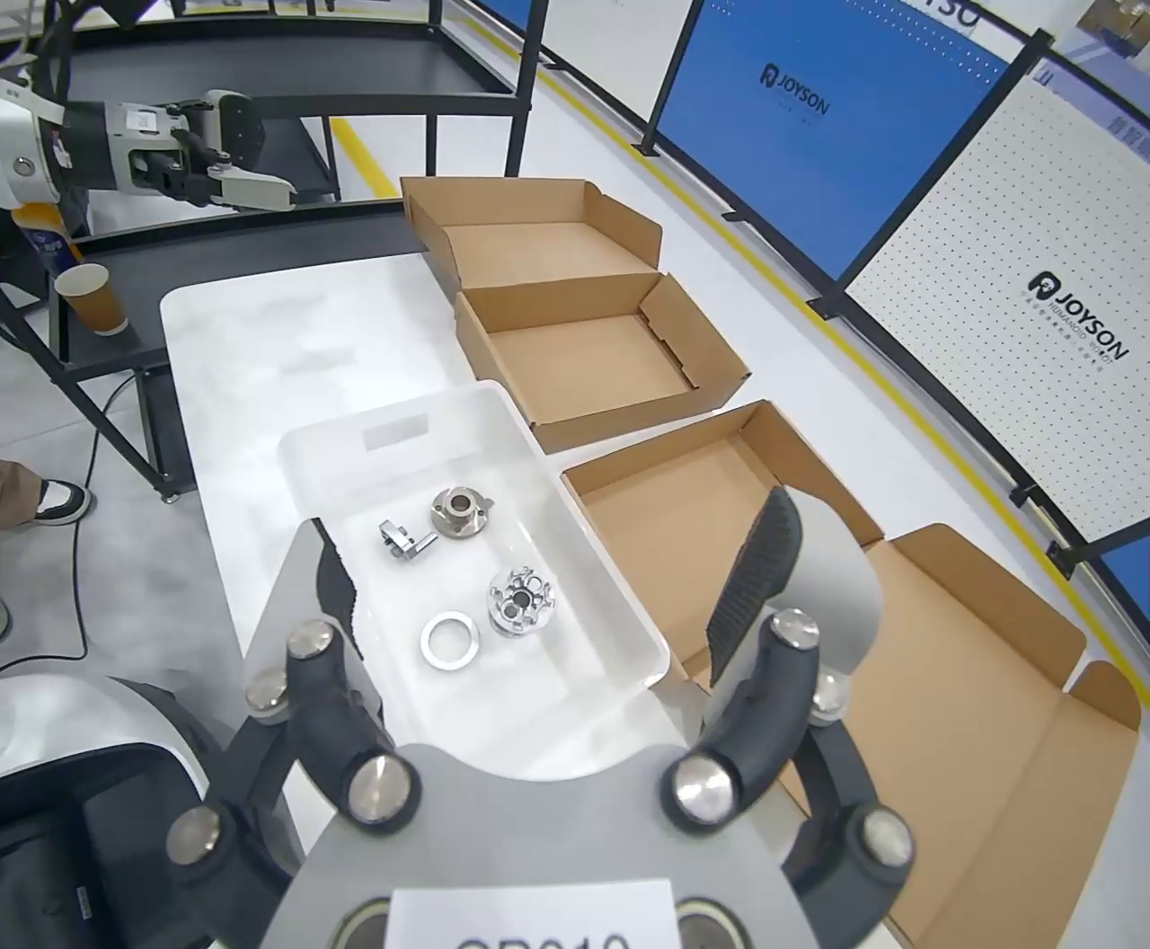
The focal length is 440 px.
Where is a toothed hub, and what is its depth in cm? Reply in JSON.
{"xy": [520, 599], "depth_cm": 38.7}
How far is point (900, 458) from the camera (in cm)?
154.3
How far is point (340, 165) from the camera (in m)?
1.686
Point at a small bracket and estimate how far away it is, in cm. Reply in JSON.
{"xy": [401, 538], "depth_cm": 38.7}
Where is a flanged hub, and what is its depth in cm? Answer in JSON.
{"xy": [458, 509], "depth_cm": 42.5}
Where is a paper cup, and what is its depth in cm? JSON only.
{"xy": [92, 297], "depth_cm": 62.7}
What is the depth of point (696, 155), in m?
2.257
